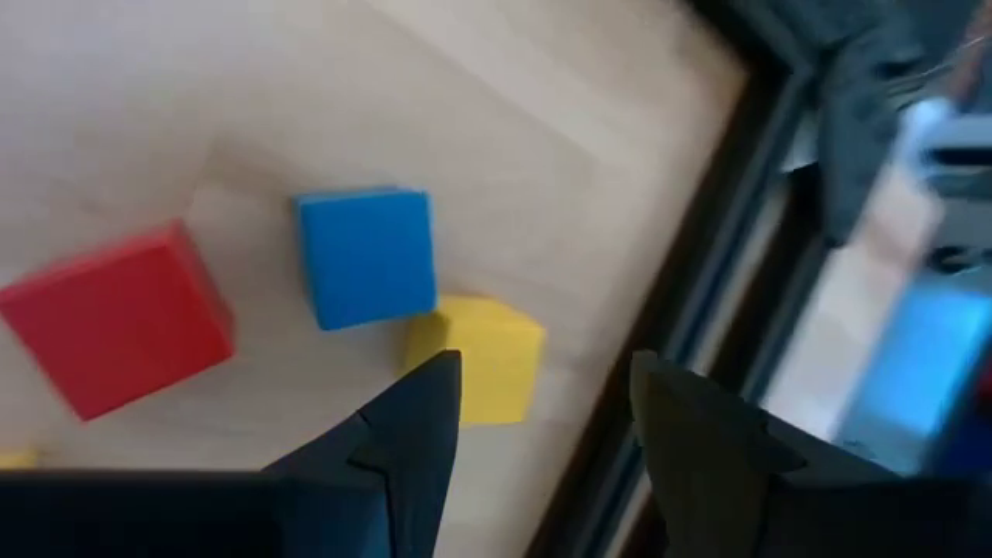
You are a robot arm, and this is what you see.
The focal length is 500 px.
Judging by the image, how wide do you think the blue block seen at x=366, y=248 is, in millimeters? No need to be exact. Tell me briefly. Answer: About 30mm across.
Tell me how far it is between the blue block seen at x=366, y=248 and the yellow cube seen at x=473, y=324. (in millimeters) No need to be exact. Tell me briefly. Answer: The distance is about 35mm.
